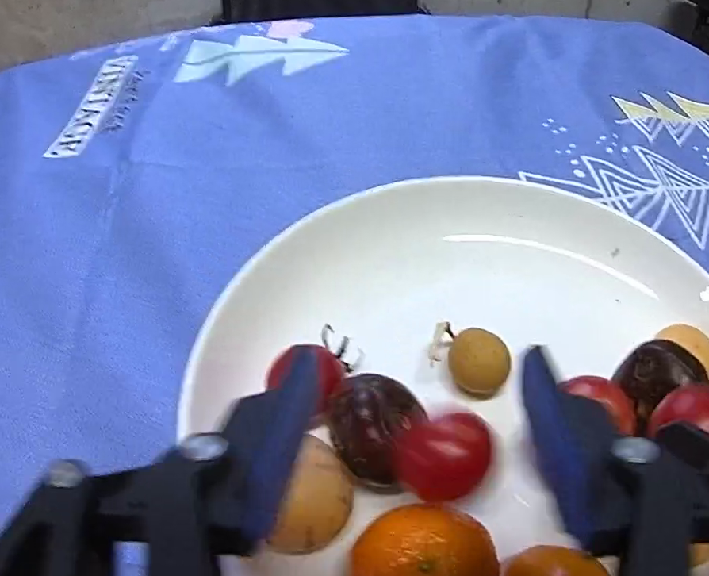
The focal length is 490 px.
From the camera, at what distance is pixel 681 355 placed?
157 millimetres

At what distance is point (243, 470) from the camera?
0.078 metres

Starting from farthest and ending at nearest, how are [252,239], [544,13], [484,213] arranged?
[544,13] > [252,239] > [484,213]

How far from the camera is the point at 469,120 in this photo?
346 millimetres

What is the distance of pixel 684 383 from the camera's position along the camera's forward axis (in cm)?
15.0

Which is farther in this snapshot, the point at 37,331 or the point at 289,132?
the point at 289,132

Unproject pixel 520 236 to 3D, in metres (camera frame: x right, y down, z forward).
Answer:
(0.088, -0.026, 0.247)

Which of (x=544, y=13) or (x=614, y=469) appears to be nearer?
(x=614, y=469)

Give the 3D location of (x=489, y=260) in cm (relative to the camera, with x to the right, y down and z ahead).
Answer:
(6.9, -1.4, 24.4)

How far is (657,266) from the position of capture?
221 mm

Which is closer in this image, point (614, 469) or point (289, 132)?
point (614, 469)

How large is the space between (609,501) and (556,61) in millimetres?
449

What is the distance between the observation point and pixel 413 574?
121mm

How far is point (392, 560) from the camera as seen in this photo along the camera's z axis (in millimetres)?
124

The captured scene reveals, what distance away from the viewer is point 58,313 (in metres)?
0.231

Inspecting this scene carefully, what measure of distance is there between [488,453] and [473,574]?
0.159 feet

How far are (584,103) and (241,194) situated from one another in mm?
288

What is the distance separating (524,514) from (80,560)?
0.161m

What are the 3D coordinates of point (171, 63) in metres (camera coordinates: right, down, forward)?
(-0.182, -0.207, 0.408)

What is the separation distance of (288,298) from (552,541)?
0.152 metres

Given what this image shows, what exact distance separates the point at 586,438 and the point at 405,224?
17.6 centimetres

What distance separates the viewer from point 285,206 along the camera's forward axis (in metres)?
0.288

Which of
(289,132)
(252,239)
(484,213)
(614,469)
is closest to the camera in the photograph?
(614,469)
